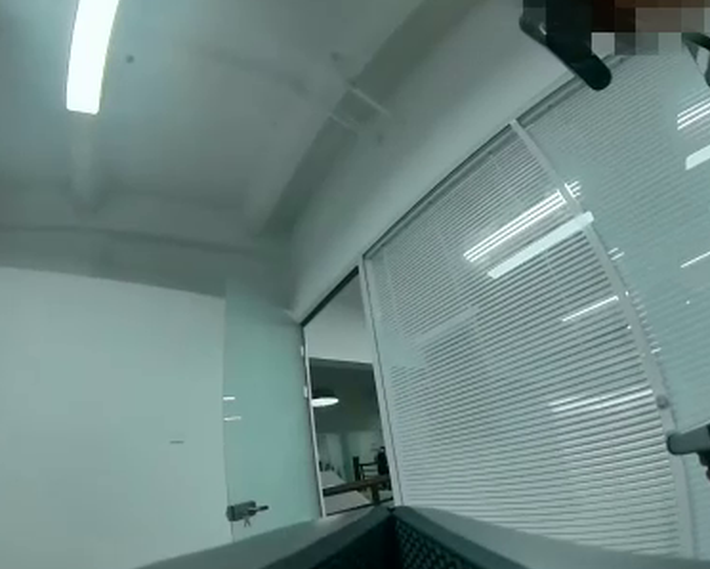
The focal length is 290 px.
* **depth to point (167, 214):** 2.43 meters
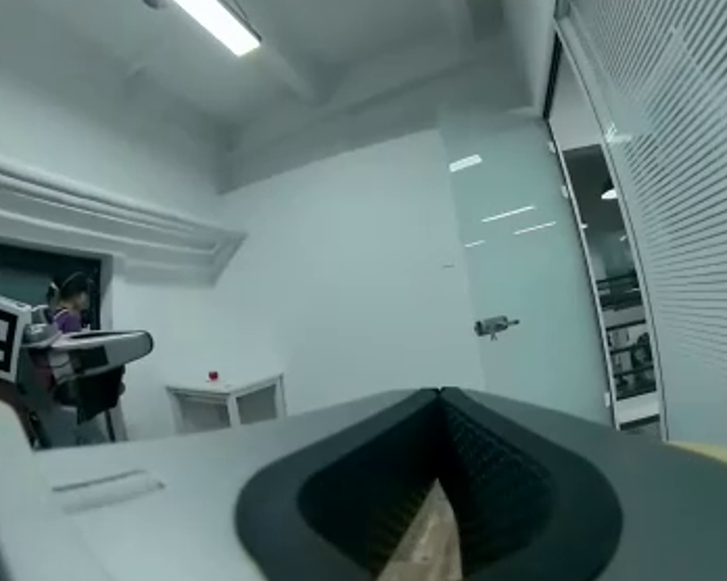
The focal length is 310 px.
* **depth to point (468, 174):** 1.56 meters
